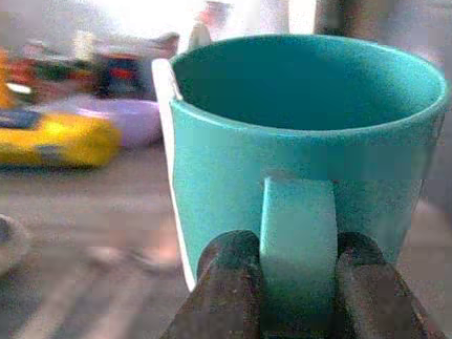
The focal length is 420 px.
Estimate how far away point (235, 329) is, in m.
0.063
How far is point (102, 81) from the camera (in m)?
0.763
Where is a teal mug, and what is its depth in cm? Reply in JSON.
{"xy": [300, 138], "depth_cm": 8.6}
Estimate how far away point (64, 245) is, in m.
0.341
